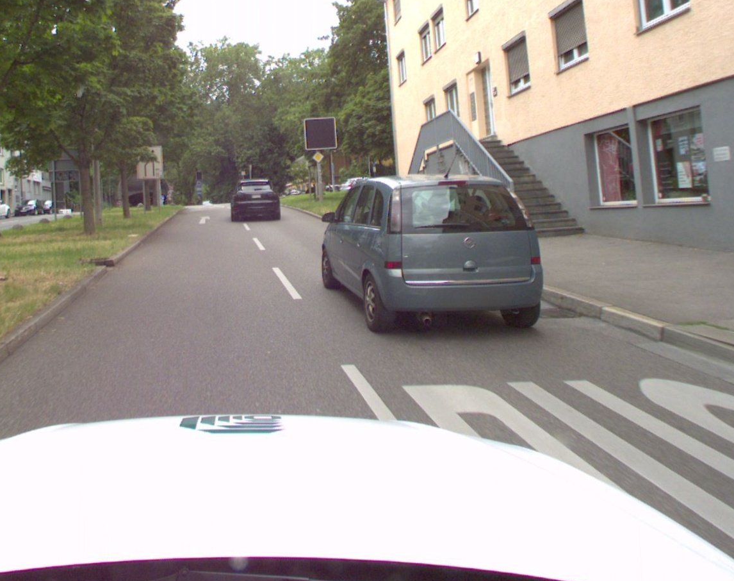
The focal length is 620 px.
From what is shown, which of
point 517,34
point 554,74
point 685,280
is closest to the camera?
point 685,280

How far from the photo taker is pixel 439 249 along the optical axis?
5794 mm

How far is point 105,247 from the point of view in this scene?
1256 cm

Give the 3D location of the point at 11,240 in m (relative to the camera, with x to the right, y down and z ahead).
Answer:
(-9.93, -1.21, 15.75)

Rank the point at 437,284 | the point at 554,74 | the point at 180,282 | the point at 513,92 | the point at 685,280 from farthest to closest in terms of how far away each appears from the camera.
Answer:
1. the point at 513,92
2. the point at 554,74
3. the point at 180,282
4. the point at 685,280
5. the point at 437,284

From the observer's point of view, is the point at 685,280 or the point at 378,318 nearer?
the point at 378,318

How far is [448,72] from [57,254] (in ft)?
48.8

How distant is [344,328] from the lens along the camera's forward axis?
674 cm

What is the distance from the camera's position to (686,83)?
10774 millimetres

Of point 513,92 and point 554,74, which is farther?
point 513,92

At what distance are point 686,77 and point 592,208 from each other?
3651 millimetres

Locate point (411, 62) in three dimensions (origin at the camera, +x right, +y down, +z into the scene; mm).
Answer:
(1743, -9183, 25452)

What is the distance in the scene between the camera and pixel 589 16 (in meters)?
13.0

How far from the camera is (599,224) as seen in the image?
13.9 metres

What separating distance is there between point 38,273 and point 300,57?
200ft

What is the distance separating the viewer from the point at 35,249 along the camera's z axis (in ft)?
40.8

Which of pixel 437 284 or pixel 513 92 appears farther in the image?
pixel 513 92

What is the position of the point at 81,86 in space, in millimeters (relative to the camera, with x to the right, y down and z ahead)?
(-4870, -3358, 9505)

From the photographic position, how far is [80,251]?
11.7m

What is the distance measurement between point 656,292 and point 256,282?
5.08 metres

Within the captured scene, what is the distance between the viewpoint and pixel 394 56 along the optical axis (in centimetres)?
2823

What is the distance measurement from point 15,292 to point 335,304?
4.13m

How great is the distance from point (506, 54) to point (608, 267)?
30.3 ft
